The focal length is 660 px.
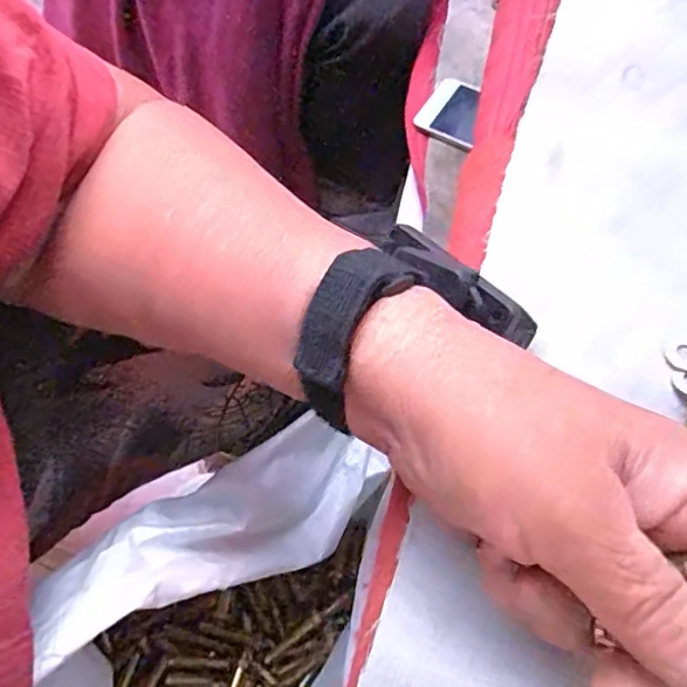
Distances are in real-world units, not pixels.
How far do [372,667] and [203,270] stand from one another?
153 millimetres

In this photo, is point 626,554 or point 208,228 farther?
point 208,228

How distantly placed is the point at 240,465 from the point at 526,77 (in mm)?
268

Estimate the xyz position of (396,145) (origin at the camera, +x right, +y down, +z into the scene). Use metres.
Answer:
(0.061, -0.229, 0.758)

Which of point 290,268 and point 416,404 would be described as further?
point 290,268

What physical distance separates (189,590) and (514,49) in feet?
1.11

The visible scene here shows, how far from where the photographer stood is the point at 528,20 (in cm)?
35.6

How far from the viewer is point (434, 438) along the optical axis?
7.26 inches

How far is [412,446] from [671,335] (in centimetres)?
14.4

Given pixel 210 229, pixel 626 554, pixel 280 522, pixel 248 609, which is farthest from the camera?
pixel 248 609

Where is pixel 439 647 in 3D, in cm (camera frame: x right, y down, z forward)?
(3.2, 10.2, 22.0)

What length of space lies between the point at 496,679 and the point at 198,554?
0.692ft

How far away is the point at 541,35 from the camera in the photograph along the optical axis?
350 mm

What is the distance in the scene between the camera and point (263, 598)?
55.1 centimetres

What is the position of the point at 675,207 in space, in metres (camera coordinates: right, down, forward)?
(0.159, -0.065, 0.307)

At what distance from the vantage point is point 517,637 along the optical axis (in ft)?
0.73

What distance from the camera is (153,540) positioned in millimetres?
362

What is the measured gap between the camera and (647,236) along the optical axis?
0.30 m

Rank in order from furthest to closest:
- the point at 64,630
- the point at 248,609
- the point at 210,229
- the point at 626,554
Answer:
the point at 248,609 → the point at 64,630 → the point at 210,229 → the point at 626,554

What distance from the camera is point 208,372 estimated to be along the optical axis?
34.6 centimetres

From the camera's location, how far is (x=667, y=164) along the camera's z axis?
0.31 meters

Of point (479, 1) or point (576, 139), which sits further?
point (479, 1)

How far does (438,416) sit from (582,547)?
5.0 centimetres
